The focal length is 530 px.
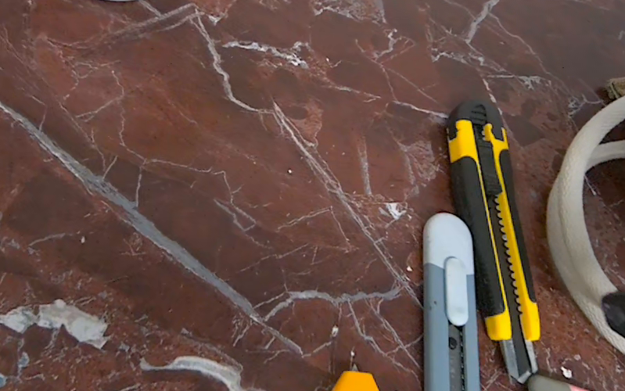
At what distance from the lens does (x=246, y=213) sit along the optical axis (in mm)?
280

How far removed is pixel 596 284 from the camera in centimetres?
31.1

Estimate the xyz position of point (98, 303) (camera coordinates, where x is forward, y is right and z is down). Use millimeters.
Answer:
(235, -99, 46)

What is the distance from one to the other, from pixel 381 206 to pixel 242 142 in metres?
0.088

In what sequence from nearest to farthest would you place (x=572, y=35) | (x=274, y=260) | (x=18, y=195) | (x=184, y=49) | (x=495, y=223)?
(x=18, y=195) → (x=274, y=260) → (x=184, y=49) → (x=495, y=223) → (x=572, y=35)

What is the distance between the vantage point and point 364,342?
0.918 feet

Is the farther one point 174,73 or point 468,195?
point 468,195

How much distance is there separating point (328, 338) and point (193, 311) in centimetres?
7.0

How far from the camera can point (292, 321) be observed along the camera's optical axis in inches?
10.57

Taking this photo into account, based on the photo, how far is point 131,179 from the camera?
262 mm

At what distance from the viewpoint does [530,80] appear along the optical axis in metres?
0.407

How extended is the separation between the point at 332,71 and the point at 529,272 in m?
0.159

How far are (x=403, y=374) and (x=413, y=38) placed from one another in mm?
214

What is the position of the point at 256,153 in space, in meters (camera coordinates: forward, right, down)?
(0.296, -0.033, -0.023)

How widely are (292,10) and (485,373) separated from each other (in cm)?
23.4

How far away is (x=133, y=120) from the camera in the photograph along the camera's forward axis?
0.898 feet

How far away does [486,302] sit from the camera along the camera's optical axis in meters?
0.307

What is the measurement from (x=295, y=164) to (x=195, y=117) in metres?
0.062

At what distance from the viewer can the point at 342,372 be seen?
0.269 meters

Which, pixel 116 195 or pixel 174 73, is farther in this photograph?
pixel 174 73

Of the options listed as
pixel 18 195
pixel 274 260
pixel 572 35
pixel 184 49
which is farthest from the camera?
pixel 572 35

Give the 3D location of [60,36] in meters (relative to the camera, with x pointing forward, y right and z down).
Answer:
(0.275, -0.143, -0.084)

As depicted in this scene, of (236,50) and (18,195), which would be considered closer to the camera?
(18,195)
